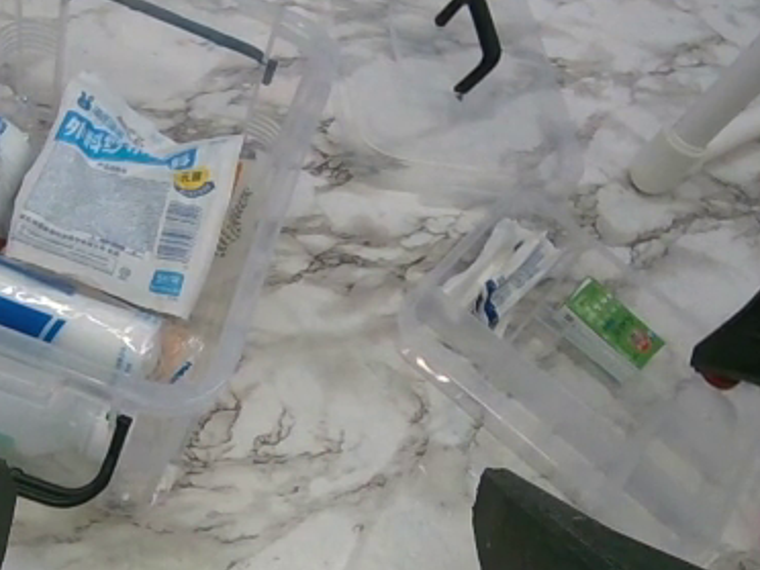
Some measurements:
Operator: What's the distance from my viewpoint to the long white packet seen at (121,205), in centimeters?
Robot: Roughly 37.1 centimeters from the viewpoint.
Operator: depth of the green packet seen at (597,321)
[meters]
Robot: 0.465 meters or so.
